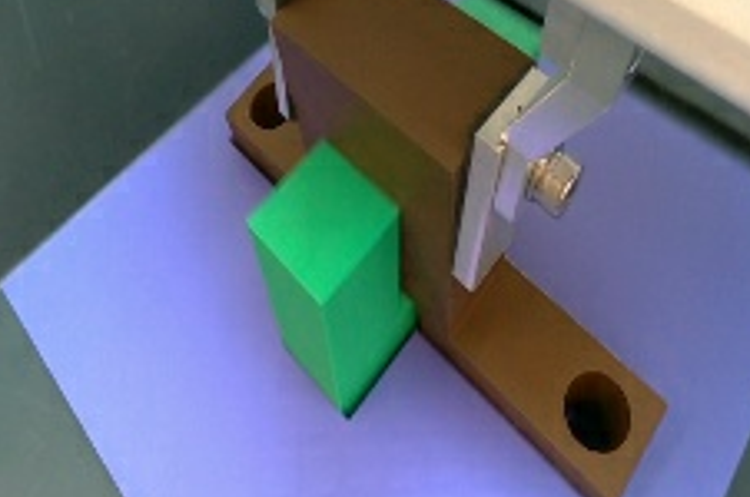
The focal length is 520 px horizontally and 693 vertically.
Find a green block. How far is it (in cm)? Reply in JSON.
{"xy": [330, 240], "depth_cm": 13.7}
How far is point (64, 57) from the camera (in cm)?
26.1
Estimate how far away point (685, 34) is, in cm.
6.2
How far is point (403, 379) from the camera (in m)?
0.177
